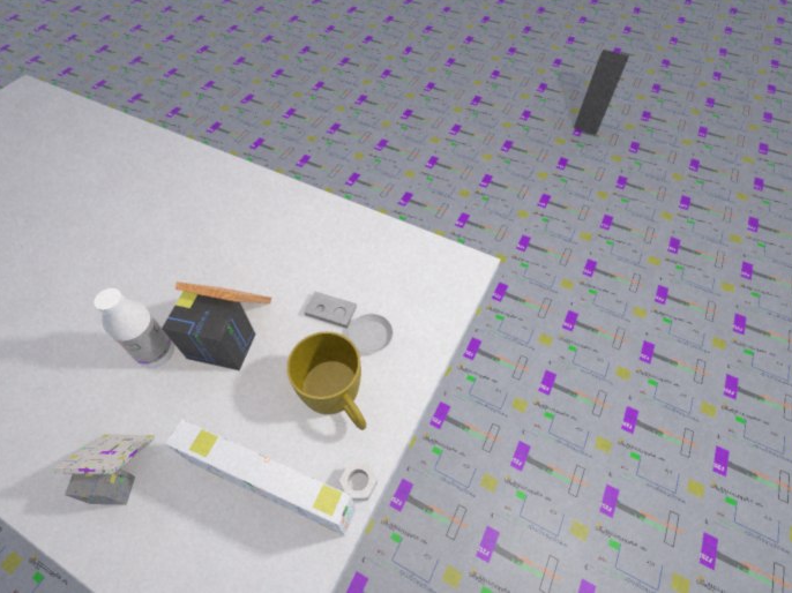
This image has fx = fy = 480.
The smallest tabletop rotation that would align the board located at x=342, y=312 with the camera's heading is 71°.
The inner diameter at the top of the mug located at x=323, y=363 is 3 inches.
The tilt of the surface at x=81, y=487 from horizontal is 0°.
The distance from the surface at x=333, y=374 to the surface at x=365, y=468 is 5 inches.
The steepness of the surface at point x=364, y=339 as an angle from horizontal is 1°.
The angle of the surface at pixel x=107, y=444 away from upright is 40°.
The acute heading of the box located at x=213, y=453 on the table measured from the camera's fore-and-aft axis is 68°.
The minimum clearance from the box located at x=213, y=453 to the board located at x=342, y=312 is 8 inches.
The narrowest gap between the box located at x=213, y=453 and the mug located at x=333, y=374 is 3 inches.
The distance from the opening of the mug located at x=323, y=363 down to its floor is 3 inches.
